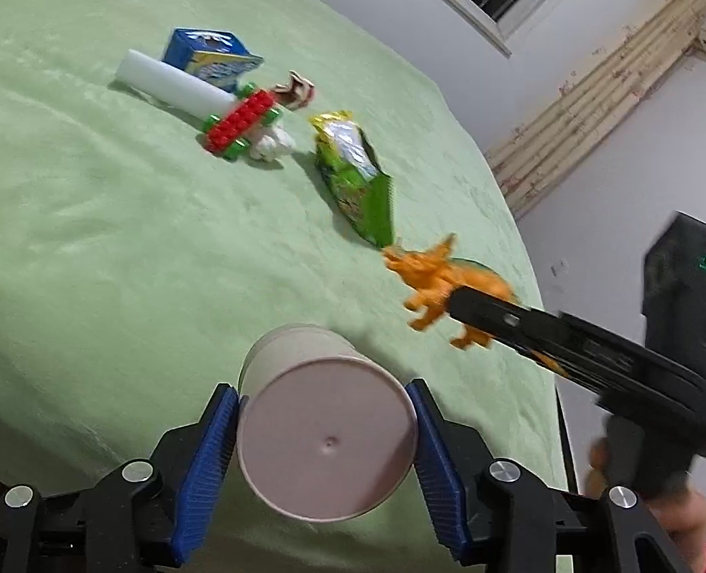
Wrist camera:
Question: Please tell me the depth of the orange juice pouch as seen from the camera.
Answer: Not in the image

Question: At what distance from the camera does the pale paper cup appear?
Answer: 90 mm

